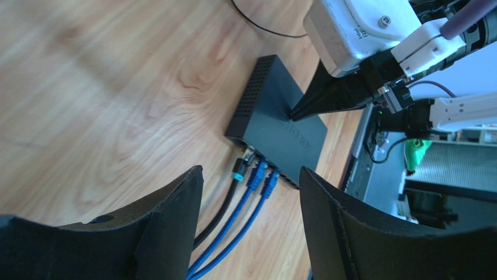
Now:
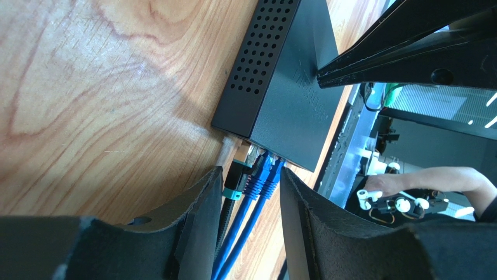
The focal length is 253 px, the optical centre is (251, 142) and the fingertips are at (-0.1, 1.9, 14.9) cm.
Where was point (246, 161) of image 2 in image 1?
[244, 157]
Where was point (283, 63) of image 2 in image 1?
[262, 104]
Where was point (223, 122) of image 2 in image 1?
[230, 132]
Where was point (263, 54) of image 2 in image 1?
[251, 98]
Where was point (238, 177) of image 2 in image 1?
[239, 165]
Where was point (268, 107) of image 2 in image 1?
[256, 127]
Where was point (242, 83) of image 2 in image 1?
[240, 113]
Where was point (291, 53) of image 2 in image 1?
[267, 98]
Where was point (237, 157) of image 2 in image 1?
[240, 155]
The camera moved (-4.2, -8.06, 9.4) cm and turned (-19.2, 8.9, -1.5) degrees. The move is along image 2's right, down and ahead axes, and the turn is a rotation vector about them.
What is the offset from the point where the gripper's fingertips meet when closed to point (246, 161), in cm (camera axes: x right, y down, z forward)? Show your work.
Match in image 1: (244, 157)
Lens distortion: small
With the camera's turn undone = (244, 157) rotated by (19.2, -8.9, 1.5) degrees = (204, 69)
Disparity in y = 69 − 161 = -92 px
Pixels from centre = 69 − 142 = -73 px
Depth = (focal length × move down − pixels from centre × move ahead) / disparity = (253 × (-8.06) − (-73) × 9.4) / (-92) = (-2039.18 − (-686.2)) / (-92) = -1352.98 / (-92) = 14.7 cm
Right of the camera = (x − centre x) × depth / focal length = (246 − 251) × 14.7 / 253 = -0.3 cm
Down from the camera = (y − centre y) × depth / focal length = (161 − 142) × 14.7 / 253 = 1.1 cm
From the fingertips = (right, down, depth) − fingertips = (-0.3, 1.1, 14.7) − (-0.1, 1.9, 14.9) = (-0.2, -0.8, -0.2) cm
Between the fingers? yes
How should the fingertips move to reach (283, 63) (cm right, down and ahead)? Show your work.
Match in image 1: (262, 104)
Lens distortion: small
With the camera's turn undone = (262, 104) rotated by (19.2, -8.9, 1.5) degrees = (223, 8)
Disparity in x = 223 − 283 = -60 px
Pixels from centre = 223 − 251 = -28 px
Depth = (focal length × move right − pixels from centre × move ahead) / disparity = (253 × (-4.2) − (-28) × 9.4) / (-60) = (-1062.6 − (-263.2)) / (-60) = -799.4 / (-60) = 13.3 cm
Right of the camera = (x − centre x) × depth / focal length = (283 − 251) × 13.3 / 253 = 1.7 cm
Down from the camera = (y − centre y) × depth / focal length = (63 − 142) × 13.3 / 253 = -4.2 cm
From the fingertips = (right, down, depth) − fingertips = (1.7, -4.2, 13.3) − (-0.1, 1.9, 14.9) = (1.8, -6.1, -1.6) cm
Between the fingers? no
